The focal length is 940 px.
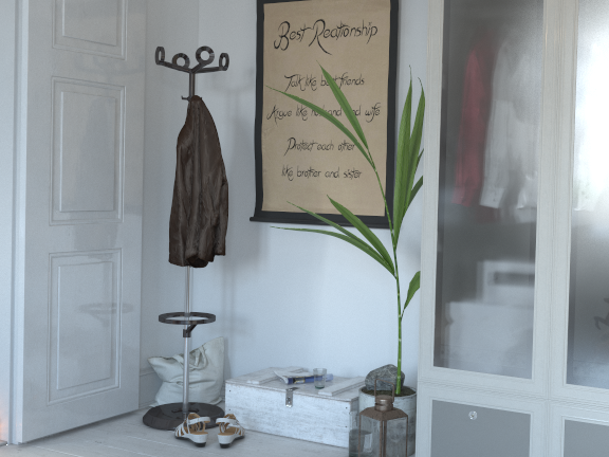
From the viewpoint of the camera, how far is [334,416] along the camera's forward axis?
153 inches

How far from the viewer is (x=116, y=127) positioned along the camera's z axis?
4186mm

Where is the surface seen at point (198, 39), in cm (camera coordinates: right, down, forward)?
(-53, -95, 474)

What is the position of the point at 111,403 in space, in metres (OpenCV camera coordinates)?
(-0.85, 0.77, 4.24)

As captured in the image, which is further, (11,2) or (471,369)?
(471,369)

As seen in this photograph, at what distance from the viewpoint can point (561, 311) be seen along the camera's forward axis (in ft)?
9.91

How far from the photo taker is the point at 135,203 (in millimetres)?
4303

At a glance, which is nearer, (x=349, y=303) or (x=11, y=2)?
(x=11, y=2)

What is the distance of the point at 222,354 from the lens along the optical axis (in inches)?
182

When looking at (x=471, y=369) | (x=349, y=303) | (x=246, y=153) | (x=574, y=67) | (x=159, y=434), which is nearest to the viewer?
(x=574, y=67)

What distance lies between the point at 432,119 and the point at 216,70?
135 cm

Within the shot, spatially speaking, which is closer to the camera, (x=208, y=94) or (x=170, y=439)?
(x=170, y=439)

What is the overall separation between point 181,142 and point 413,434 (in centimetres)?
158

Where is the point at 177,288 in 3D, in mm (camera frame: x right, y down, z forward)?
(-628, 295, 4703)

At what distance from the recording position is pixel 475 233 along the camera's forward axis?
6.12 meters

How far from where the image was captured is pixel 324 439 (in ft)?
12.9

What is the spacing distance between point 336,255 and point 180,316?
771 millimetres

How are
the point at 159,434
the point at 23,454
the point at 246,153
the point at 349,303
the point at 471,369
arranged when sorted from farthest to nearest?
1. the point at 471,369
2. the point at 246,153
3. the point at 349,303
4. the point at 159,434
5. the point at 23,454

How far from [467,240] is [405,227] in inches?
81.9

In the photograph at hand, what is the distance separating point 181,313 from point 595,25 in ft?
10.6

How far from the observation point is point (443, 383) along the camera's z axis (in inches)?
128

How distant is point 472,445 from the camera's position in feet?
10.5

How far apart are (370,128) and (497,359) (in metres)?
2.24
